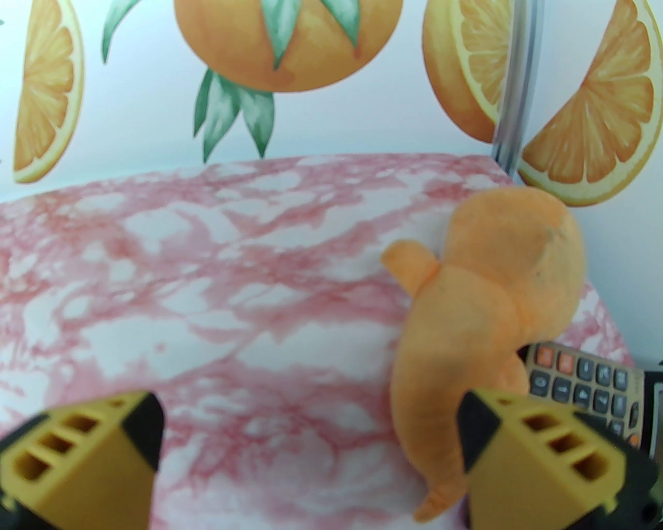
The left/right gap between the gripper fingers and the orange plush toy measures 4.0in to the right.
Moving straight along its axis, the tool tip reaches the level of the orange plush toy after 3.2in.
